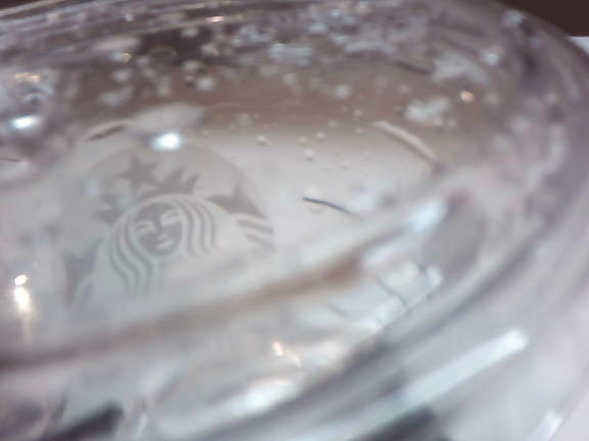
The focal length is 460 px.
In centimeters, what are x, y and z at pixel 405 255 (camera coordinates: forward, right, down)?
(18.6, 4.4, 1.4)

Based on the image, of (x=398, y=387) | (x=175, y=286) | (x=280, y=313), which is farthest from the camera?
(x=175, y=286)

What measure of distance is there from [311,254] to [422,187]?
0.068 meters

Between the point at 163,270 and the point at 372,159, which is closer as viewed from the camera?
the point at 163,270

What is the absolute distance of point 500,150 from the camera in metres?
0.231

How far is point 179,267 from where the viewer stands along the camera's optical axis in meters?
0.197

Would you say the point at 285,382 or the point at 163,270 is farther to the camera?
the point at 163,270

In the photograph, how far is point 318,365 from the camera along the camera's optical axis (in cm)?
14.9

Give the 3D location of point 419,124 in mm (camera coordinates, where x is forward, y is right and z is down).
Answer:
(261, 70, -54)

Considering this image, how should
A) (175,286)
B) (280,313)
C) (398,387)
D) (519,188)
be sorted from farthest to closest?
(519,188) > (175,286) > (280,313) > (398,387)

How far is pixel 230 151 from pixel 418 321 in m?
0.148

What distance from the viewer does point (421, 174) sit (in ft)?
0.751

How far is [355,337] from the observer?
0.158 meters

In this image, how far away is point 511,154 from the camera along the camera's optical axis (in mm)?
228

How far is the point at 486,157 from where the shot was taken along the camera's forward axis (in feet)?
0.752

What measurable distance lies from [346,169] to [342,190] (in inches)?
0.65

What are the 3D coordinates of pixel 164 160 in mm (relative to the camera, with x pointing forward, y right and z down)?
(262, -73, -34)

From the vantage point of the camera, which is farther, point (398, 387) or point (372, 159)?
point (372, 159)

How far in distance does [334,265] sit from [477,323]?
5.6cm

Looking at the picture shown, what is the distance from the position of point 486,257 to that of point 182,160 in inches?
6.50

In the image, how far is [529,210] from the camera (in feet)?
0.647

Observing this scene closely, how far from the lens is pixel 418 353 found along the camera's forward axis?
15.0cm

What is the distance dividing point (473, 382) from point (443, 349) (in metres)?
0.013
